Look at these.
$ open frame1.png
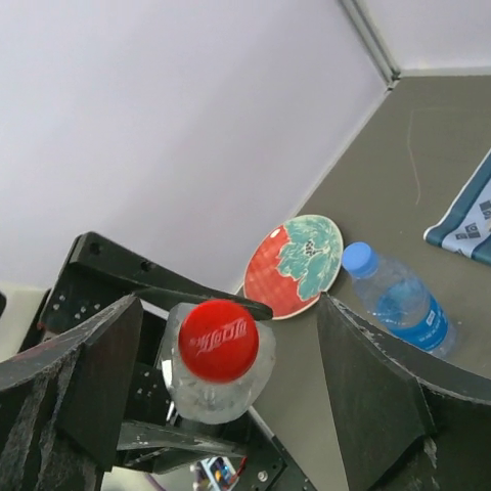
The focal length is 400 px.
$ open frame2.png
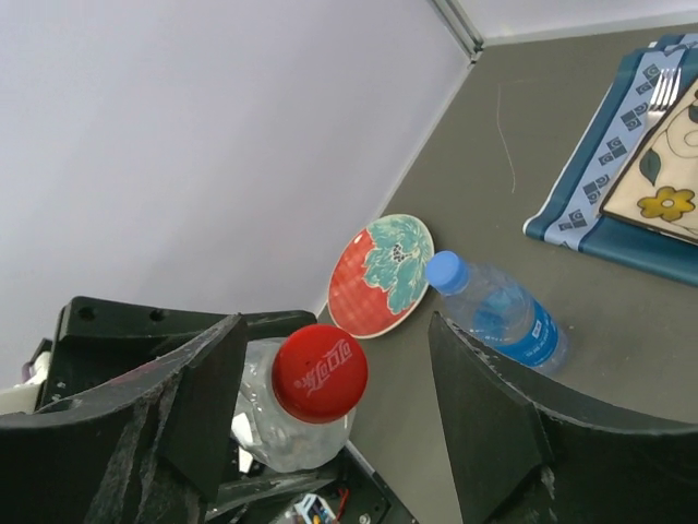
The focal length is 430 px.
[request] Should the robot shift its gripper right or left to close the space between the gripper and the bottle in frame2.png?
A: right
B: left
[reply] A
